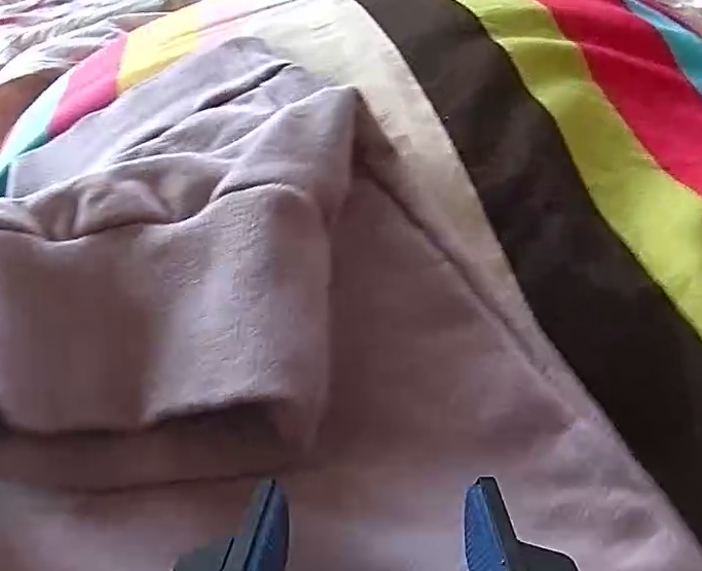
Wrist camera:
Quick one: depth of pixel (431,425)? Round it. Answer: ~6 in
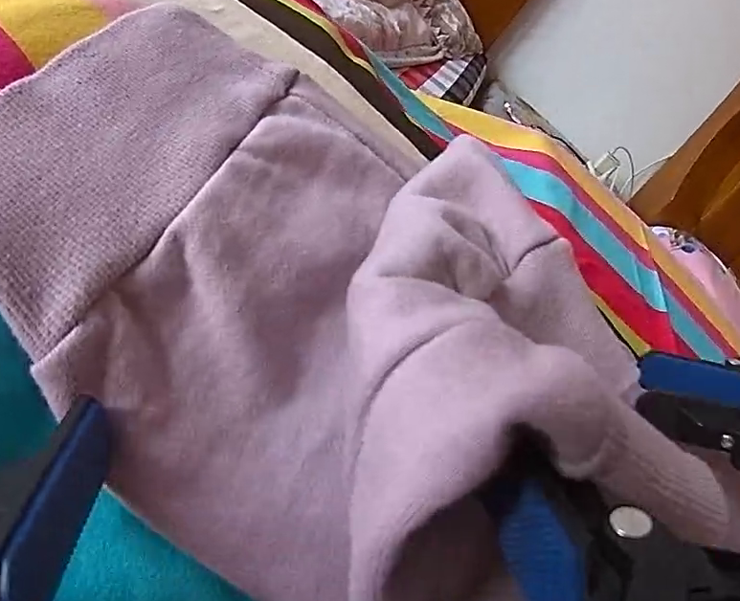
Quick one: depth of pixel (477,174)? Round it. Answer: ~8 in
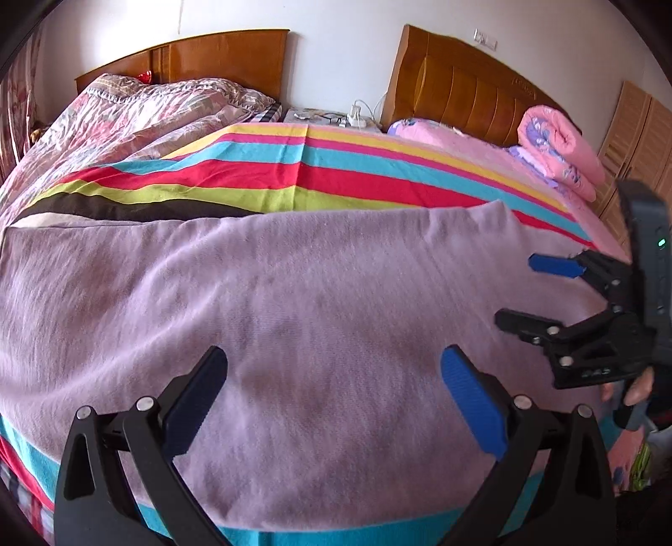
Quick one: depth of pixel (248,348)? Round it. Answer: ~5 in
